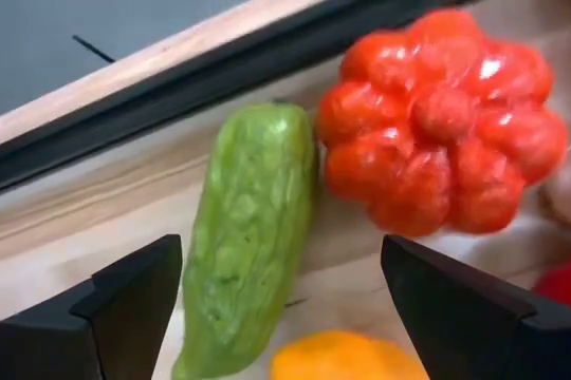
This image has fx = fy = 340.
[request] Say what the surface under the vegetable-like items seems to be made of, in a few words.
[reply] Light-coloured wood
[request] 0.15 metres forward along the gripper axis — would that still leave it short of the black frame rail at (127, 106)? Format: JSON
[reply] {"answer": false}
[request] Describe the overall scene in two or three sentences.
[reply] Several brightly coloured items that look like vegetables, possibly toy ones, lie on a pale wooden surface, including a long bumpy green one, a lobed red one and part of an orange one. A black strip and a lighter wooden edge run diagonally across the upper left, with a grey surface beyond. Two dark gripper fingers reach in from the lower corners.
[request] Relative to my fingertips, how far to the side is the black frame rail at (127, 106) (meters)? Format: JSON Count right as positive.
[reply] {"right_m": -0.073}
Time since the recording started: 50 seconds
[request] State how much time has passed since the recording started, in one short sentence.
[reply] 50 seconds have passed since the recording started.
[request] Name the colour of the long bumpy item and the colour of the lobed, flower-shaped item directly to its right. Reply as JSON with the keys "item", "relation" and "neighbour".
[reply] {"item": "long green bumpy item", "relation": "next to", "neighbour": "red lobed item"}
